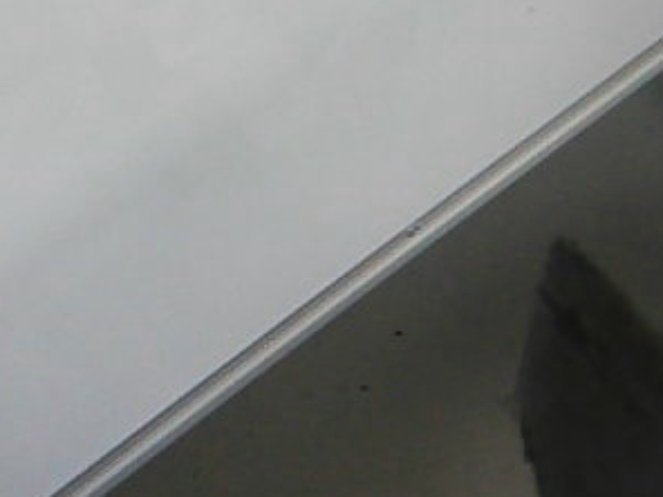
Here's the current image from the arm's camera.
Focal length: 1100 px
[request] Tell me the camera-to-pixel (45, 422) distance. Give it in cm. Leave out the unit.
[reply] 43.3
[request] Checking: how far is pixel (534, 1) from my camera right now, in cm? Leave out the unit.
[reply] 47.2
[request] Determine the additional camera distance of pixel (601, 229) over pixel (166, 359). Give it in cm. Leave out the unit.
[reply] 77.9
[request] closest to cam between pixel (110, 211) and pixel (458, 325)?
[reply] pixel (110, 211)
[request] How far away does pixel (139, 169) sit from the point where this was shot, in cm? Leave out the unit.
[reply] 39.7
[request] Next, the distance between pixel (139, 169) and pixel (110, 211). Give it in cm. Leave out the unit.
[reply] 1.9
